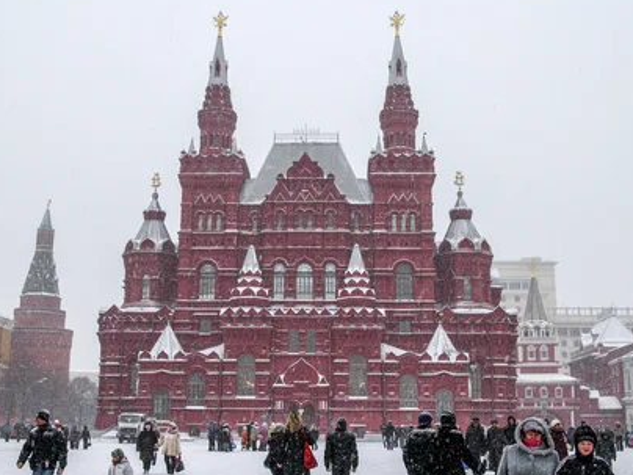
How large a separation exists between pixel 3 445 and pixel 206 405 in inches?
627

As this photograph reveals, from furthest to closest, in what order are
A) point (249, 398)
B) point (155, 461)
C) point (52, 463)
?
point (249, 398) → point (155, 461) → point (52, 463)

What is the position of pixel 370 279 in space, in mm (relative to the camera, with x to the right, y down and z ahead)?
(4061, 3182, 65192)

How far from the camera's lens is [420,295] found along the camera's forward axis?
6470cm

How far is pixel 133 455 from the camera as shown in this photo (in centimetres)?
3771

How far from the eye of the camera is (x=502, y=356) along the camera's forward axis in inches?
2550

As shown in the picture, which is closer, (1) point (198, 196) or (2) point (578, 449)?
(2) point (578, 449)

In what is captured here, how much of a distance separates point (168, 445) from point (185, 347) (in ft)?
126

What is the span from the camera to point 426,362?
200 feet

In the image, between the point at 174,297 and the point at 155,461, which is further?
the point at 174,297

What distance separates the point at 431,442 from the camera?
12.8 metres

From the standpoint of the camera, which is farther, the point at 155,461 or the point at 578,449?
the point at 155,461

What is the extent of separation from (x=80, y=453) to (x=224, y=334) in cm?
2243

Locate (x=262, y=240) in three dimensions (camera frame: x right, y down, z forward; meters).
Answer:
(-4.10, 0.24, 65.67)

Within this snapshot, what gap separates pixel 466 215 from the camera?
69454 mm

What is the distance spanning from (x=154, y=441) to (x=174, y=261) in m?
44.2

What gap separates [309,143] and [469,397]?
80.6ft

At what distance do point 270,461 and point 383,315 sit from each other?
45.2 meters

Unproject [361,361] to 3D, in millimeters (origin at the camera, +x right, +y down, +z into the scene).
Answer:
(3144, 8721, 61058)

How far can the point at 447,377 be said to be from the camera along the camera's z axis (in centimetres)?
6055

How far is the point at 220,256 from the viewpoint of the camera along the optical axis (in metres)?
65.7

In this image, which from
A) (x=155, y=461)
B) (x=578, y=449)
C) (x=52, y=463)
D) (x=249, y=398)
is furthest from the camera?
(x=249, y=398)

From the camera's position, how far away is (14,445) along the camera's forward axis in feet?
160
